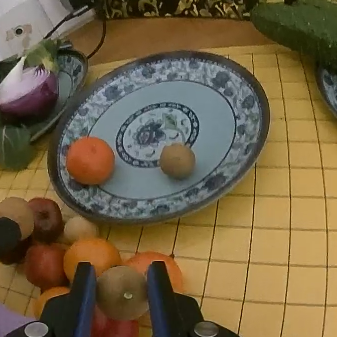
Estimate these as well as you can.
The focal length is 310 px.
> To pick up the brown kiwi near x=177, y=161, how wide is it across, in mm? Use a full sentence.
The estimated width of the brown kiwi near x=177, y=161 is 25 mm.
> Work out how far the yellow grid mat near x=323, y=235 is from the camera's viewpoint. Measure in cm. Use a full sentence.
The yellow grid mat near x=323, y=235 has a depth from the camera of 15.3 cm.
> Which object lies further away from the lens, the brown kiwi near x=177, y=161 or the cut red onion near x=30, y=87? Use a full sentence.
Measured from the camera, the farther of the brown kiwi near x=177, y=161 and the cut red onion near x=30, y=87 is the cut red onion.
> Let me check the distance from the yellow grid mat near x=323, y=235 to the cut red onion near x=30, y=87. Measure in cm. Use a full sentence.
distance from the yellow grid mat near x=323, y=235 to the cut red onion near x=30, y=87 is roughly 26.4 cm
